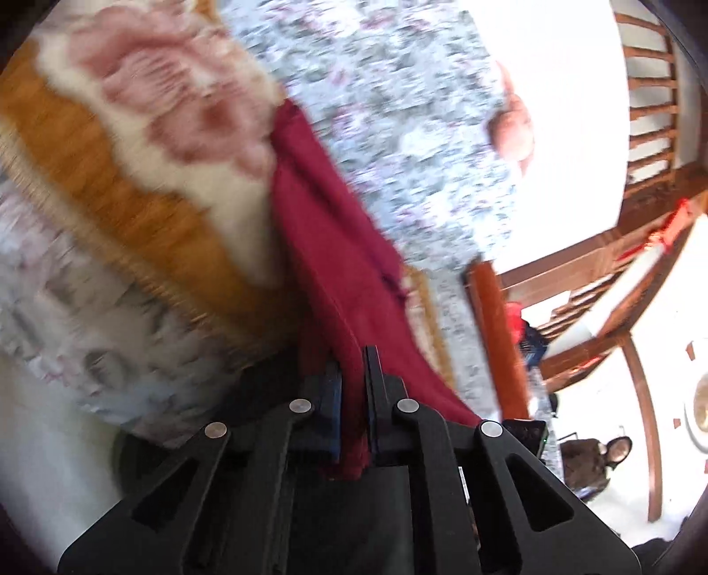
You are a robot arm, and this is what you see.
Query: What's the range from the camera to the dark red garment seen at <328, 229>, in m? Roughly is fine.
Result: The estimated depth of the dark red garment seen at <328, 229> from the camera is 0.34 m.
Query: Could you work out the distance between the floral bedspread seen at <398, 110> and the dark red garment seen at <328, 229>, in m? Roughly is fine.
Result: As the crow flies, the floral bedspread seen at <398, 110> to the dark red garment seen at <328, 229> is 0.42 m.
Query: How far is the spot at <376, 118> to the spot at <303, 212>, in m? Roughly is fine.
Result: A string stretched from the spot at <376, 118> to the spot at <303, 212> would measure 0.40 m.
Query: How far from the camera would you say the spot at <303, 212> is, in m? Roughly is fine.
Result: The spot at <303, 212> has a depth from the camera of 0.29 m.
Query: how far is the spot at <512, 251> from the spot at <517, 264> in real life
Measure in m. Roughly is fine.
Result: The Euclidean distance from the spot at <517, 264> to the spot at <512, 251> measures 0.18 m.
